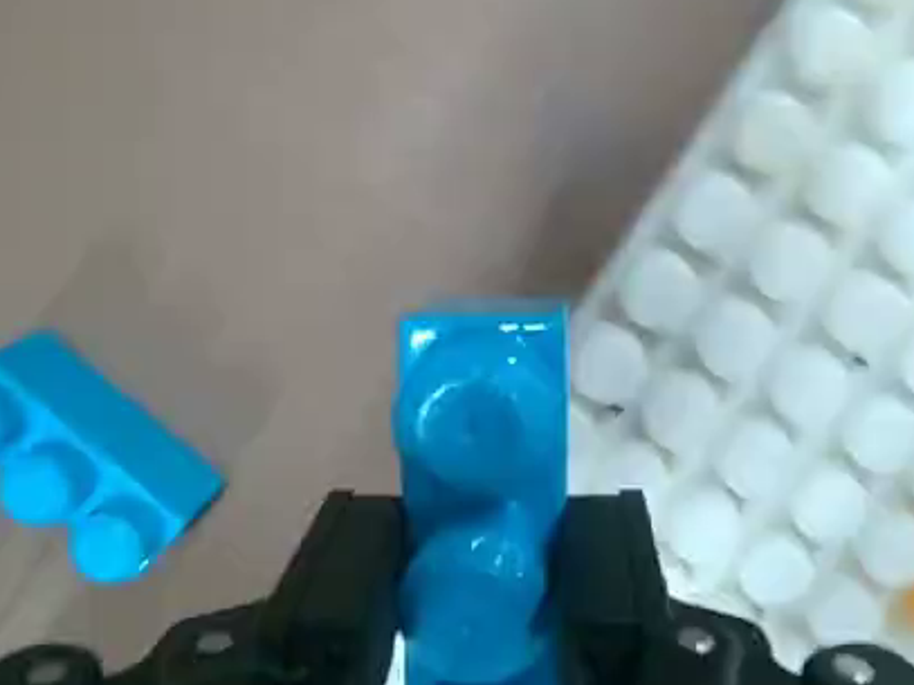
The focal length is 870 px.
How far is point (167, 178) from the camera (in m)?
0.329
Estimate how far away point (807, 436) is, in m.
0.307
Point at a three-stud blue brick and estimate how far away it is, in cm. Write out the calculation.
Location: (81, 457)
Endpoints: (16, 518), (120, 394)
Apparent size = sqrt((120 - 16)^2 + (518 - 394)^2) = 162 px
True size: about 5.8 cm
Depth = focal length * true size / apparent size = 870 * 5.8 / 162 = 31.1 cm
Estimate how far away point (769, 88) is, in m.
0.284
